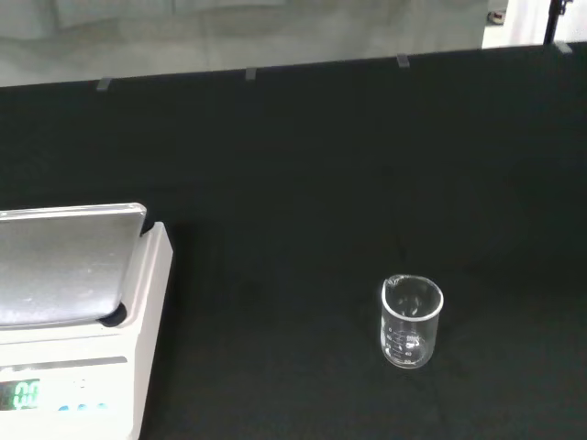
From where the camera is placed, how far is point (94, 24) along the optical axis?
101.2 cm

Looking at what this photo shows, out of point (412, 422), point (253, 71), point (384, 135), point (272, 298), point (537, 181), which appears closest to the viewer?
point (412, 422)

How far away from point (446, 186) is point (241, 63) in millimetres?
515

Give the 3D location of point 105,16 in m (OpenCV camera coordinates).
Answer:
(-0.337, -0.364, 1.003)

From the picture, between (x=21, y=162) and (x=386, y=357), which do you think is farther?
(x=21, y=162)

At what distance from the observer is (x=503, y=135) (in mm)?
793

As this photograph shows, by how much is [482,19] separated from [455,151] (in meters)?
0.379

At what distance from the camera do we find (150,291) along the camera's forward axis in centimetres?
55.6

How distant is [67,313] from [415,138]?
1.698 ft

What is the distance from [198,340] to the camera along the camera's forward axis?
56.6 centimetres

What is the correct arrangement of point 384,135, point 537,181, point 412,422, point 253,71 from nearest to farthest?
point 412,422
point 537,181
point 384,135
point 253,71

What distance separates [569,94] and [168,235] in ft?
2.071

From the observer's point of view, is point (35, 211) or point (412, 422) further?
point (35, 211)

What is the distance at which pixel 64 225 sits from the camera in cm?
59.9

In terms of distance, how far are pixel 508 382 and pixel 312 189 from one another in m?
0.338

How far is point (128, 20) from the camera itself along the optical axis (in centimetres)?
100.8

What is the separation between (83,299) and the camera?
52.0cm

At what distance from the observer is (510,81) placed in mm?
899

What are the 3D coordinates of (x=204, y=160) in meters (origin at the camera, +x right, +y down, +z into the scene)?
(-0.130, -0.086, 0.797)

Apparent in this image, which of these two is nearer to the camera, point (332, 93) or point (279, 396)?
point (279, 396)

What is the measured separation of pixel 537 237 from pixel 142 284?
43.5 centimetres

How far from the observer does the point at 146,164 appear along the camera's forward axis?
799 mm

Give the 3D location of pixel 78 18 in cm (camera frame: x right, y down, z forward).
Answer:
(-38.6, -36.0, 100.5)
